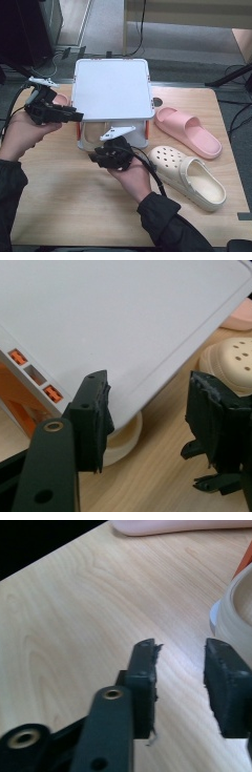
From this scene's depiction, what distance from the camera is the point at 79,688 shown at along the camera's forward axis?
223 millimetres

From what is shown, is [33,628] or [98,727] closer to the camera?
[98,727]

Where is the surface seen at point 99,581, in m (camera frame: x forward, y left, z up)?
(0.302, 0.033, 0.083)

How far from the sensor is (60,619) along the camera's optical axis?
0.29m

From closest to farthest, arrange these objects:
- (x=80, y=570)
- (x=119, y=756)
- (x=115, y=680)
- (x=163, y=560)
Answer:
(x=119, y=756)
(x=115, y=680)
(x=163, y=560)
(x=80, y=570)

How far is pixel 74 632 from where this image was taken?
0.27 metres

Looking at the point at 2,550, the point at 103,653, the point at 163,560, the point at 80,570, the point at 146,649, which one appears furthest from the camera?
the point at 2,550

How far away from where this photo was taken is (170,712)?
18.1 cm

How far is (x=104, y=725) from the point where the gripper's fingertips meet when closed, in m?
0.06

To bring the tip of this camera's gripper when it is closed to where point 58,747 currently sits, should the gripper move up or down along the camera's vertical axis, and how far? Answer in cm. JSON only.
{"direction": "down", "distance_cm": 2.2}

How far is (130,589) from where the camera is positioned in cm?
27.5

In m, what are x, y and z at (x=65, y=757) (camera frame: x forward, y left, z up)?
(0.067, 0.016, -0.031)

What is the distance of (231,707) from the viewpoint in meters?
0.07

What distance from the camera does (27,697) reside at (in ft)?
0.78

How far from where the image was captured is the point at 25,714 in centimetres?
22.8

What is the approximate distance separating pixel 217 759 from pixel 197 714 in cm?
3.4

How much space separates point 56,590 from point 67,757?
283mm

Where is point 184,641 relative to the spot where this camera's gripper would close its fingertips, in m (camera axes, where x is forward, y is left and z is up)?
(0.102, -0.029, 0.011)

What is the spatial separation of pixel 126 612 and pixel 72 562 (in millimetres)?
145

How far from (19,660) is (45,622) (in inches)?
2.08

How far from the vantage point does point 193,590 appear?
24.2 centimetres

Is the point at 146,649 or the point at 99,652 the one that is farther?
the point at 99,652

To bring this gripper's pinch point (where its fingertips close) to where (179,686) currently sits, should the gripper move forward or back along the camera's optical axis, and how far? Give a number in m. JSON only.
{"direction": "forward", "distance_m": 0.081}

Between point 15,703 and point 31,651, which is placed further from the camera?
point 31,651

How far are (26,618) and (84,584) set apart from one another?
83 mm

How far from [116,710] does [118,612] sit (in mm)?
203

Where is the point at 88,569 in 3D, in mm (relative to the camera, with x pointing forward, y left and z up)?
(324, 49, 104)
